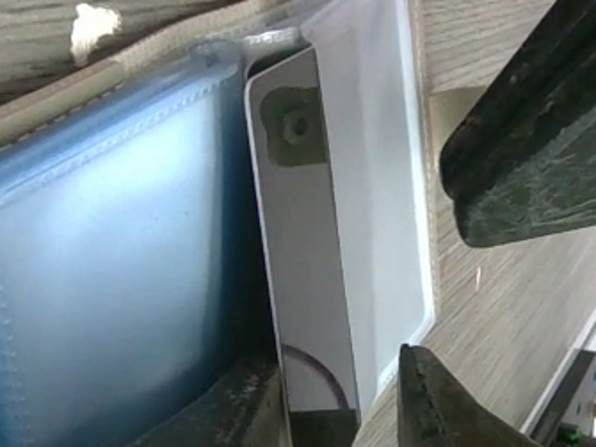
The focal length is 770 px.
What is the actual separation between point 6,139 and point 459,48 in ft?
0.526

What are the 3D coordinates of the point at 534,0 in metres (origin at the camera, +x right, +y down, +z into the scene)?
(0.089, -0.083, 0.286)

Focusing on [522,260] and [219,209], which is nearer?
[219,209]

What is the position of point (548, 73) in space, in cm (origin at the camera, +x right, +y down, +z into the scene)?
(3.9, -2.3, 11.7)

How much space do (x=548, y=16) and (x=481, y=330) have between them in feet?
0.569

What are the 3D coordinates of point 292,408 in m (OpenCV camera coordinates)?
(-0.001, 0.034, 0.138)

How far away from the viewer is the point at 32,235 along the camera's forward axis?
8.9 cm

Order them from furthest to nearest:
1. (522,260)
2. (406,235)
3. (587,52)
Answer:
(522,260), (406,235), (587,52)

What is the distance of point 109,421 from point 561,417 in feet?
1.052

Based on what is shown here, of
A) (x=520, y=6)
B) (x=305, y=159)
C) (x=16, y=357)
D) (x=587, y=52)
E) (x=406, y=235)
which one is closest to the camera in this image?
(x=16, y=357)

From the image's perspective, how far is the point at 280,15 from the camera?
144 millimetres

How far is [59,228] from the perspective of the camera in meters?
0.093

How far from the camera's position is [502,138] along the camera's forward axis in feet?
0.391

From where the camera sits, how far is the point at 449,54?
220mm

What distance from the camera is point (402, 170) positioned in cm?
18.9

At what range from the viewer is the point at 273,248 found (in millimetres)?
128

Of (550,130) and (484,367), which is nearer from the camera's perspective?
(550,130)

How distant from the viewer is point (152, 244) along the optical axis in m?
0.108

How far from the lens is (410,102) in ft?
0.636

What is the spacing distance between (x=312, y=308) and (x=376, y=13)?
0.070 m

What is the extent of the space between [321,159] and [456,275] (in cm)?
11.7

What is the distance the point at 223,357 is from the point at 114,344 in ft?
0.089

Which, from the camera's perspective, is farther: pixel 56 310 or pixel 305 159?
pixel 305 159
